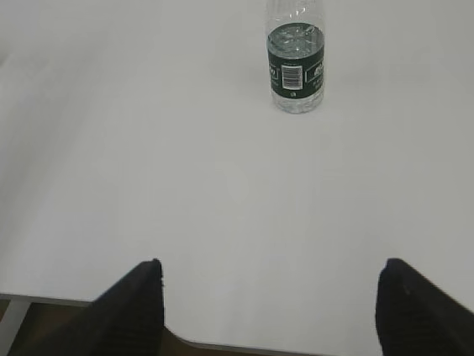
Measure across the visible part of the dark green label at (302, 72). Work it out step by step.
Physical size ≈ 5.6 cm
Edges: (270, 75), (322, 71)
Apparent size = √((322 − 270)² + (75 − 71)²) = 52 px
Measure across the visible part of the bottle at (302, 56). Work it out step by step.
Physical size ≈ 5.5 cm
Edges: (269, 56), (323, 56)
Apparent size = 323 − 269 = 54 px
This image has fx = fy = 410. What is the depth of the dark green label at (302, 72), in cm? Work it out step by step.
Depth = focal length × physical size ÷ apparent size = 410 × 5.6 ÷ 52 = 44.2 cm
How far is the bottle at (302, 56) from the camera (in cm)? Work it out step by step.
Depth = focal length × physical size ÷ apparent size = 410 × 5.5 ÷ 54 = 41.8 cm
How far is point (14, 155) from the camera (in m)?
0.461
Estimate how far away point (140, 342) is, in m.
0.101
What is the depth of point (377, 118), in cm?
46.2
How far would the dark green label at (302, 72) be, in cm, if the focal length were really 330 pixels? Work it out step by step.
Depth = focal length × physical size ÷ apparent size = 330 × 5.6 ÷ 52 = 35.5 cm
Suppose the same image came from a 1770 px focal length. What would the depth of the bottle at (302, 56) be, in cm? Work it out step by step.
Depth = focal length × physical size ÷ apparent size = 1770 × 5.5 ÷ 54 = 180.3 cm
